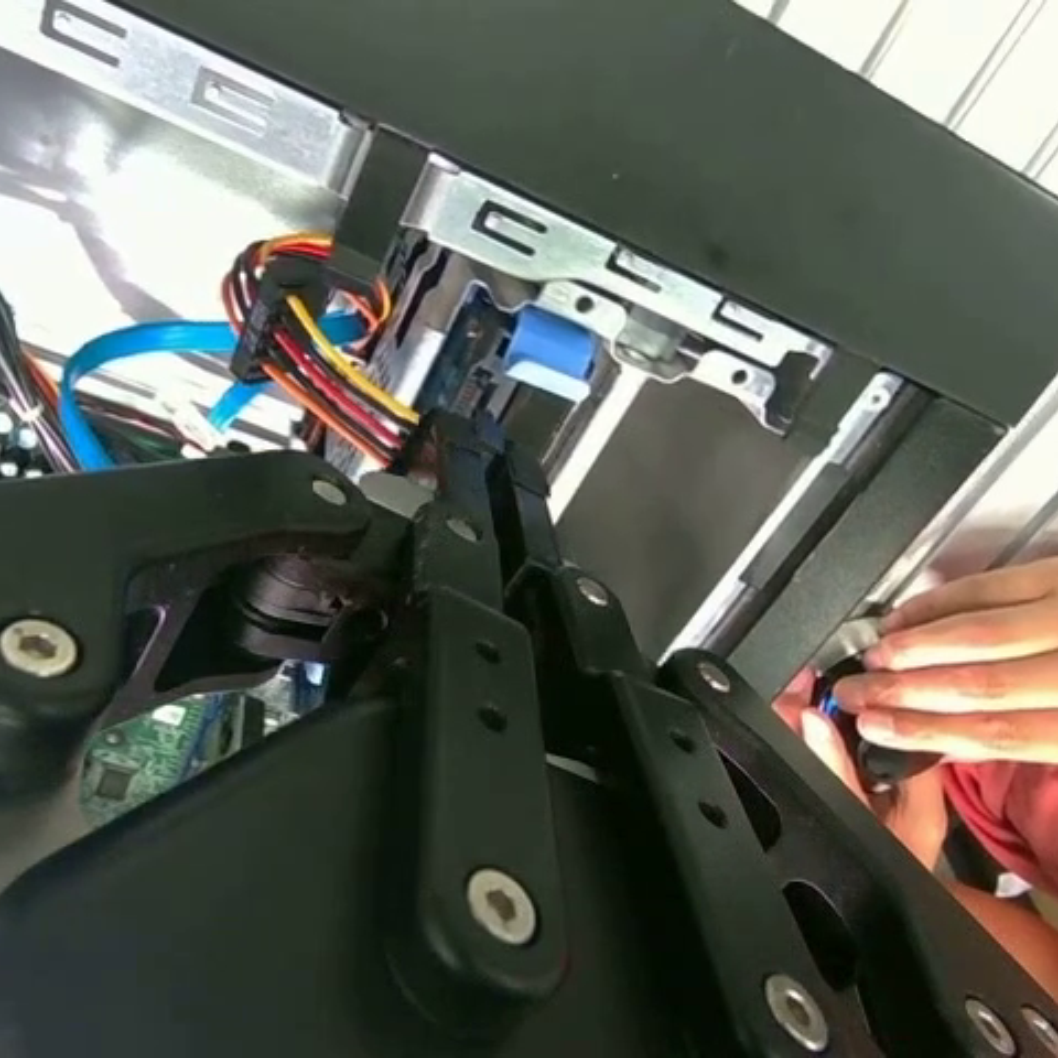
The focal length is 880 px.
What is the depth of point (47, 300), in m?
0.31
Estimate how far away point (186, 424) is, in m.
0.27
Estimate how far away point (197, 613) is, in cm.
10.7
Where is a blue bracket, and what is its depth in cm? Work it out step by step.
Position in the image: (549, 355)
Edges: (509, 337), (592, 367)
Apparent size = √((592 − 509)² + (367 − 337)²) = 88 px
Real size ≈ 1.7 cm
Distance = focal length × real size ÷ apparent size = 880 × 1.7 ÷ 88 = 17.0 cm
